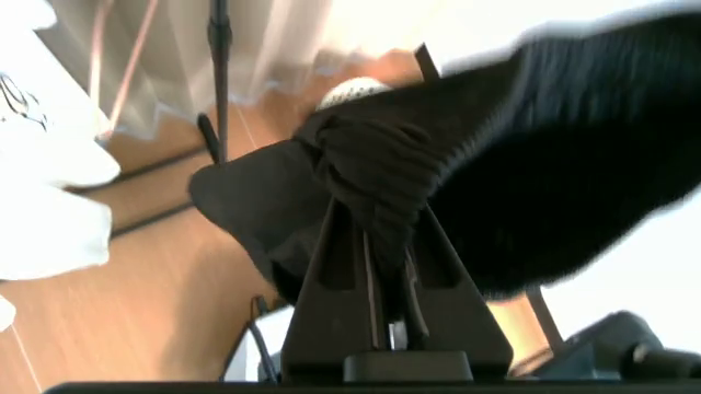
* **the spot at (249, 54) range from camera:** 0.993 m
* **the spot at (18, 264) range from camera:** 0.469 m
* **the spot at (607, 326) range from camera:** 0.493 m
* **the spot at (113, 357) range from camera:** 1.050 m
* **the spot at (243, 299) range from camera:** 1.194 m
